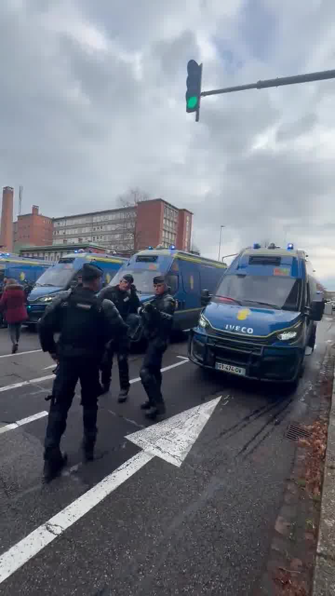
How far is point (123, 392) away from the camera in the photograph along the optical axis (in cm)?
512

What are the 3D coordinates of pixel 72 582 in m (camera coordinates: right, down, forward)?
(-0.59, 1.78, 1.98)

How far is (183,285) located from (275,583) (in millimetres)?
8167

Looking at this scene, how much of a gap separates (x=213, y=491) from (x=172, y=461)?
57 centimetres

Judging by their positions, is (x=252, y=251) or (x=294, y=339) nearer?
(x=294, y=339)

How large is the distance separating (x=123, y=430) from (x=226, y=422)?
1.43 m

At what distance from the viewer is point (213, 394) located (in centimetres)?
544

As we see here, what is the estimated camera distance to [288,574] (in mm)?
2129

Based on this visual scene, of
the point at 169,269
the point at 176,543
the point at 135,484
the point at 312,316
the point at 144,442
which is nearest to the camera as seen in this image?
the point at 176,543

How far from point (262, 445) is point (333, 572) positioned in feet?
6.13

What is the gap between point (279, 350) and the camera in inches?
203

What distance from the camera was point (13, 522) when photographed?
7.99 ft

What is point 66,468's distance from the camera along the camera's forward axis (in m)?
3.13

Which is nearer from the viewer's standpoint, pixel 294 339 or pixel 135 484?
pixel 135 484

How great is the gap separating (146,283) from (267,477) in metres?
6.32

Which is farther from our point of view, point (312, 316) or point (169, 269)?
point (169, 269)

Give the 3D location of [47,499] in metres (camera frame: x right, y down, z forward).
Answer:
(-1.02, 1.71, 2.68)

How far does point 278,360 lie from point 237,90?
5043 millimetres

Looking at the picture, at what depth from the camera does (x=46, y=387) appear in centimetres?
540

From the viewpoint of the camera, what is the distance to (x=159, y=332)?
4492 mm

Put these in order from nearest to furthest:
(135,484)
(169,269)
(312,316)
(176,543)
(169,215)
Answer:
1. (176,543)
2. (135,484)
3. (312,316)
4. (169,269)
5. (169,215)

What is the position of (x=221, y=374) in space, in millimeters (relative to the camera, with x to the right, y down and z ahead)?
(1103, 1548, 6434)

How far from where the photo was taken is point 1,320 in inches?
480
